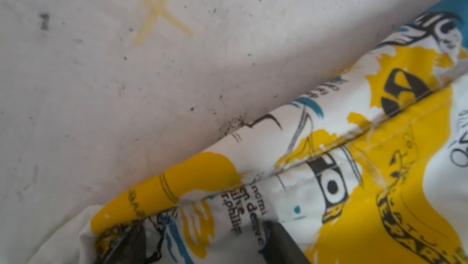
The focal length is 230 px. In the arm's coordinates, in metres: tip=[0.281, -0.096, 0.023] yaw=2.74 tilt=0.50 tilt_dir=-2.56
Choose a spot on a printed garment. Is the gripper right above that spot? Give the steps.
Printed garment: at (398, 168)
Spot straight below the gripper: (206, 241)
Offset right in the picture: about 0.088 m
Offset up in the picture: about 0.023 m
Picture right, in the arm's axes = (cos(yaw), sin(yaw)) = (cos(2.74), sin(2.74)) = (-0.920, 0.391)
Picture up, in the arm's axes = (-sin(yaw), cos(yaw)) = (-0.391, -0.920)
Move = offset right * picture right + offset up * picture up = 0.088 * (-0.920, 0.391) + 0.023 * (-0.391, -0.920) = (-0.090, 0.013) m
Goal = tip + move = (0.281, -0.096) + (-0.090, 0.013) = (0.191, -0.083) m
Distance to move = sqrt((-0.090)^2 + 0.013^2) = 0.091 m
Lined up (within 0.02 m)? 0.091 >= 0.02, so no
